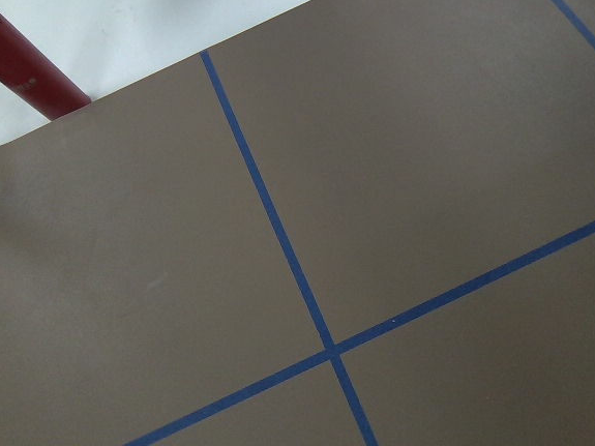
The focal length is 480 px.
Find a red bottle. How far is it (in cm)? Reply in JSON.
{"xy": [24, 67], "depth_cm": 54.8}
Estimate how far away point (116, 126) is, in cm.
58.0
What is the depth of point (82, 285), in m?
0.517
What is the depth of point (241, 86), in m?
0.574
